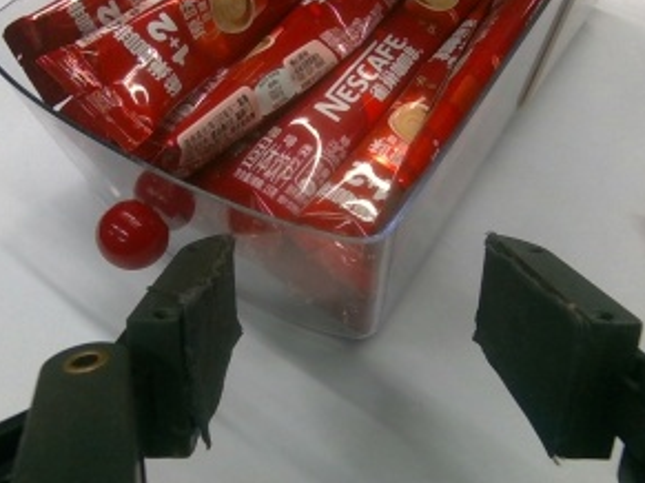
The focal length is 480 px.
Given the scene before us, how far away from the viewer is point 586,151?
0.20 meters

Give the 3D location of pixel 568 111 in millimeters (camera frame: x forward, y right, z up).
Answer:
(213, 109, 57)

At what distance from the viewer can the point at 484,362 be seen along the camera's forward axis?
138 mm

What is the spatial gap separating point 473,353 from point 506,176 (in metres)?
0.08

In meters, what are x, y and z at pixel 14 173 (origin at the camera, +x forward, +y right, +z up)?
(0.172, -0.112, 0.025)

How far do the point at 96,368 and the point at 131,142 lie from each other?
0.222 ft

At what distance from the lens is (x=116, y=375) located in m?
0.06

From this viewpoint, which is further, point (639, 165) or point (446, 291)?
point (639, 165)

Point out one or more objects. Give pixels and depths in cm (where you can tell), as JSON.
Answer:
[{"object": "clear drawer", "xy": [366, 291]}, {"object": "red knob", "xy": [131, 233], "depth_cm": 11.3}]

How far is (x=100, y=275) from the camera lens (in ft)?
0.49

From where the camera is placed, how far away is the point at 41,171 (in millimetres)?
174

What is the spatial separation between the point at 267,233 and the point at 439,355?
0.246ft

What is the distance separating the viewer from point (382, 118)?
131 millimetres

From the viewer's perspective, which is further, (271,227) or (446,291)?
(446,291)

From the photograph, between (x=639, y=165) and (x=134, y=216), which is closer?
(x=134, y=216)

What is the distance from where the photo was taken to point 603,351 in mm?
67

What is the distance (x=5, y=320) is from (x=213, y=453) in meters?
0.07

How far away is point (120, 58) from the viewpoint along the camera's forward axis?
11.8cm
